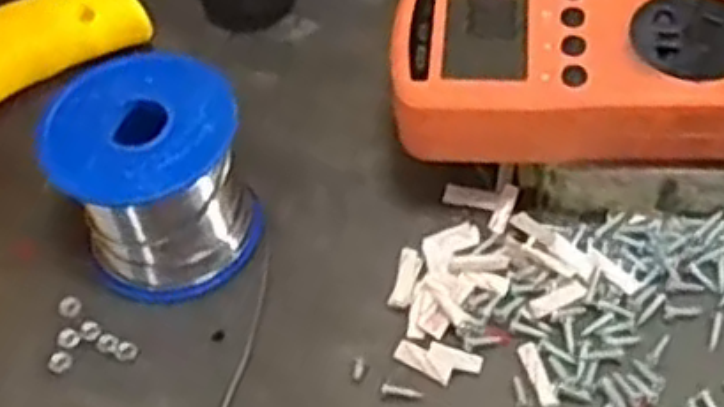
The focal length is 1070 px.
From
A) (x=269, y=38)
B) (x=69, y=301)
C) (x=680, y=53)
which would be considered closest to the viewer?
(x=680, y=53)

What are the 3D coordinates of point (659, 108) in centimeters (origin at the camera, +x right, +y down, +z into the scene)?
(9.6, -3.0, 33.8)

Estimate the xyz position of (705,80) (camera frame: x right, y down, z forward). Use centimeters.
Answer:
(11.1, -4.0, 34.0)

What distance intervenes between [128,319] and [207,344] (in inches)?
1.19

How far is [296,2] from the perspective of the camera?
465 mm

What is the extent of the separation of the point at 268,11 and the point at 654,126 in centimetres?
18.6

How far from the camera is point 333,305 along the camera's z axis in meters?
0.374

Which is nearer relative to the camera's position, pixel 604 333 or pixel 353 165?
pixel 604 333

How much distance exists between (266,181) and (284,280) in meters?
0.044

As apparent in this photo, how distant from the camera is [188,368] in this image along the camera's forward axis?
0.366m

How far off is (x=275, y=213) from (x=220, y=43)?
95 millimetres

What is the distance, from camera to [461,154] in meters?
0.359

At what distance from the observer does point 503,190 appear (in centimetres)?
39.4

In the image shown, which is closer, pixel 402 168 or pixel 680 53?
pixel 680 53

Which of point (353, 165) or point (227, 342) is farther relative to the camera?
point (353, 165)

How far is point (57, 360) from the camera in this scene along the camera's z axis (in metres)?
0.369

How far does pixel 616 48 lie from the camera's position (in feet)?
1.146

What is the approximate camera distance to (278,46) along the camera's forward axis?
45.4cm

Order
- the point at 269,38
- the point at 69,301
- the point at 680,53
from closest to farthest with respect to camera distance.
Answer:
the point at 680,53 → the point at 69,301 → the point at 269,38

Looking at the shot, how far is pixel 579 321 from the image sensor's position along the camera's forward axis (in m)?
0.362

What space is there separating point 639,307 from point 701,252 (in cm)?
3.2

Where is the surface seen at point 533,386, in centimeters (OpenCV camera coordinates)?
(5.6, 6.0, 35.0)

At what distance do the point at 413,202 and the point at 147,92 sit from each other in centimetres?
10.3
